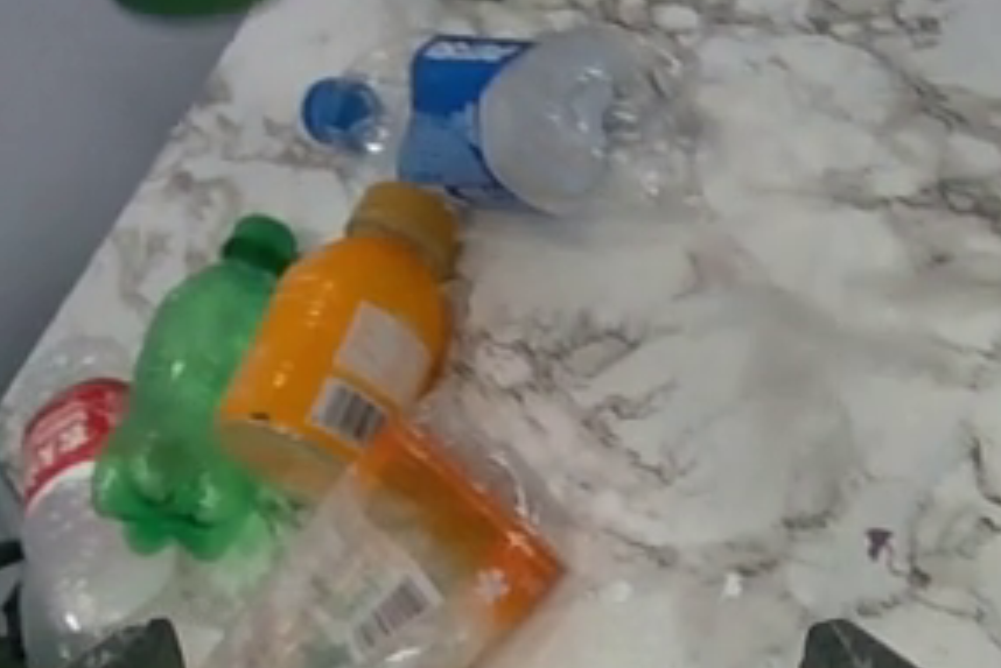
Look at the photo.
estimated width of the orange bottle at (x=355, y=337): 7 centimeters
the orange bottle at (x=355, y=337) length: 12 centimeters
